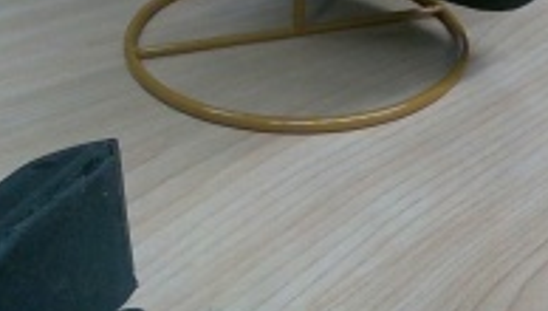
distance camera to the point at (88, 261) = 84 mm
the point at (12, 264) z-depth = 69 mm
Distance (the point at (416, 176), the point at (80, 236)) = 150 mm
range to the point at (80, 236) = 82 mm
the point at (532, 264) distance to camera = 177 mm
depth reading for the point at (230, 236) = 193 mm
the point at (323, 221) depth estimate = 196 mm
